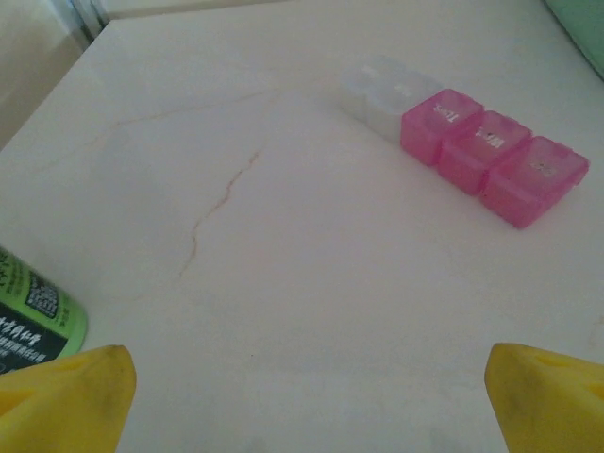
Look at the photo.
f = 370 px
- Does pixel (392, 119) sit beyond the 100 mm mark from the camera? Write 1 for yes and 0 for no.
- 1
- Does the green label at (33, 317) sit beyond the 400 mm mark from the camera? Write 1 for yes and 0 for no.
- 0
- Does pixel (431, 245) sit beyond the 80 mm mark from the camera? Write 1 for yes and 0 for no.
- 1
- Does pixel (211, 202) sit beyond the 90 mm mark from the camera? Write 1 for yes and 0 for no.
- 1
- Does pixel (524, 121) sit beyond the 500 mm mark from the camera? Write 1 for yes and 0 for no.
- 0
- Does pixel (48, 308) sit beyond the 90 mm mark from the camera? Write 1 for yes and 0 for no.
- 1
